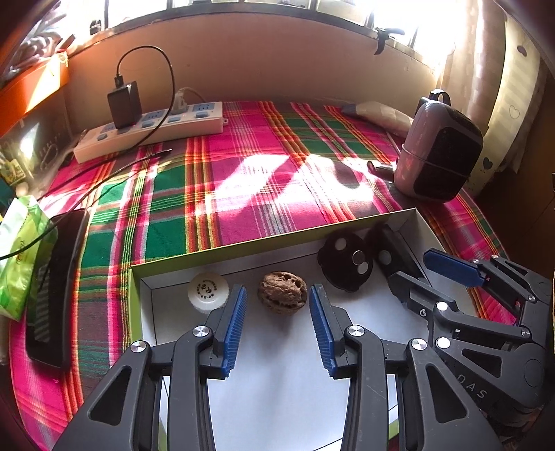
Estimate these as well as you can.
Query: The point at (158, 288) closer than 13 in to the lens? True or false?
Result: True
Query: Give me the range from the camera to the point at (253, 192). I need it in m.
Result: The depth is 0.206 m.
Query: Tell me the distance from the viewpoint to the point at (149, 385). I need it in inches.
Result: I'd estimate 2.1 in.
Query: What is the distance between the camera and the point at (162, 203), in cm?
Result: I'd say 18.5 cm.
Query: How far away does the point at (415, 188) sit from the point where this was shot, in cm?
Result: 21.7 cm from the camera.
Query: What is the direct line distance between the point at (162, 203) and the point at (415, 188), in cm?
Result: Best guess: 28.2 cm.
